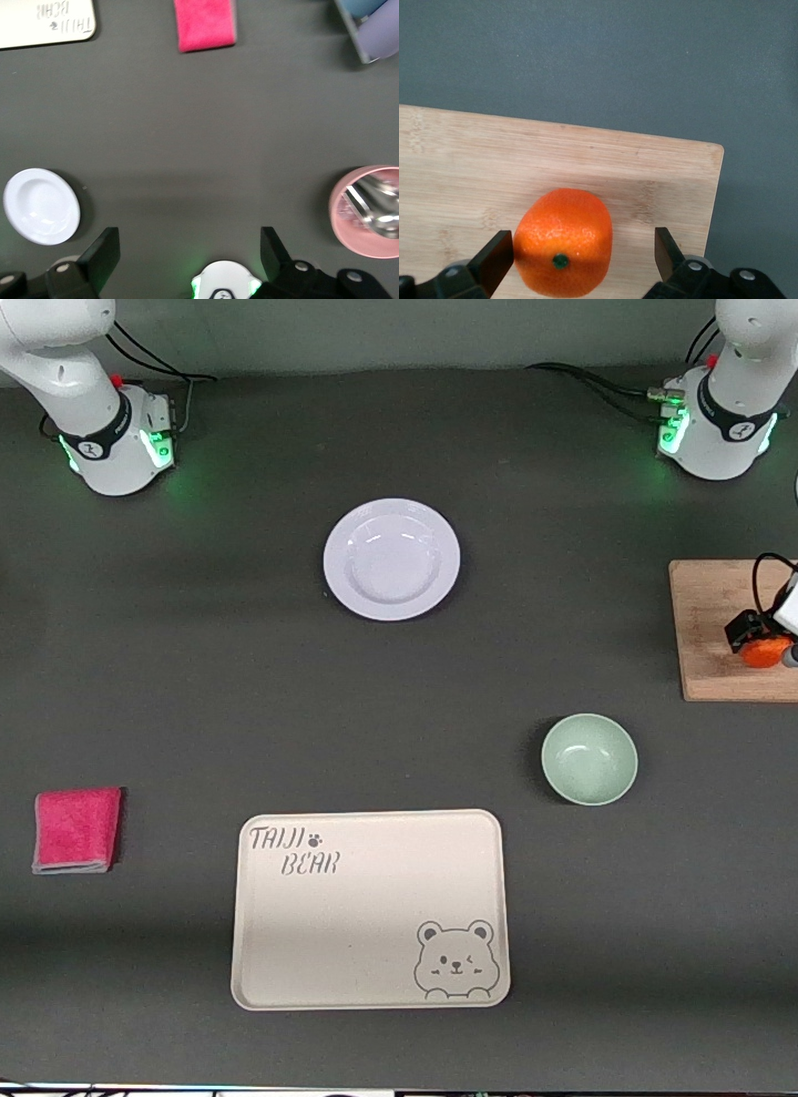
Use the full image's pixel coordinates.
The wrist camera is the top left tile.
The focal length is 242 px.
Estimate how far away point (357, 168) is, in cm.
53.4
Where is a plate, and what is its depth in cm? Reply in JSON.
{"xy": [42, 205], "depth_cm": 68.5}
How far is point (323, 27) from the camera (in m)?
0.48
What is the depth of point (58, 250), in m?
0.73
